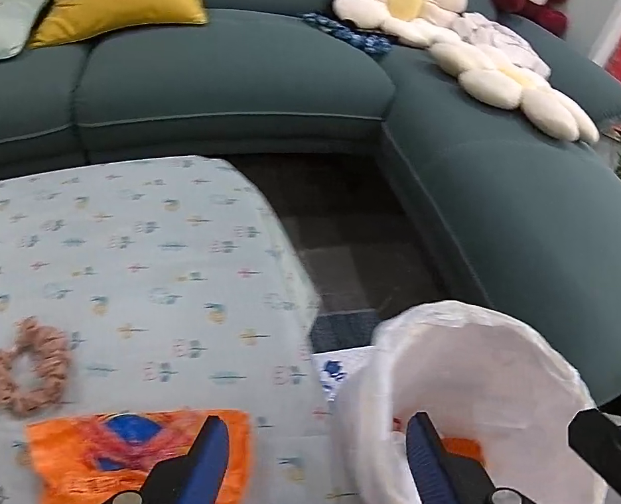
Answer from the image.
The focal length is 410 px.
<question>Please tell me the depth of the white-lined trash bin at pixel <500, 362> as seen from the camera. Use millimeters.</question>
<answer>Approximately 375 millimeters.</answer>
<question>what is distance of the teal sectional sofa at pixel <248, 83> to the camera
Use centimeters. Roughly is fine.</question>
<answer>Approximately 78 centimeters.</answer>
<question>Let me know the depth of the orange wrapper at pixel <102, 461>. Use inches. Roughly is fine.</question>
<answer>Around 8 inches.</answer>
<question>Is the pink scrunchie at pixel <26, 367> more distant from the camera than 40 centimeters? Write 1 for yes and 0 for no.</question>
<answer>0</answer>
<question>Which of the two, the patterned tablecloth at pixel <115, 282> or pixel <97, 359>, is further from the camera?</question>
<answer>It's the patterned tablecloth at pixel <115, 282>.</answer>
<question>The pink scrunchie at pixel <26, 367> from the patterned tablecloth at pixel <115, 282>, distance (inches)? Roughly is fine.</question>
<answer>approx 4 inches</answer>
